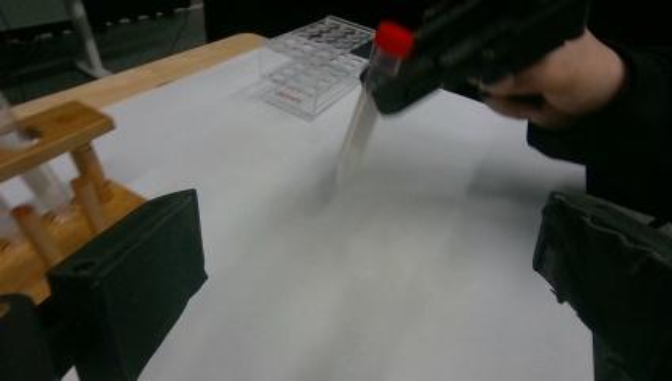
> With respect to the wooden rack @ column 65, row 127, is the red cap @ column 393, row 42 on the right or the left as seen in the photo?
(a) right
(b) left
a
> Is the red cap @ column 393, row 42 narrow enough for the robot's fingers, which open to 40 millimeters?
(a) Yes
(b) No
a
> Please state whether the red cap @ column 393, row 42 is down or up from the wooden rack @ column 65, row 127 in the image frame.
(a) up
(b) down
a
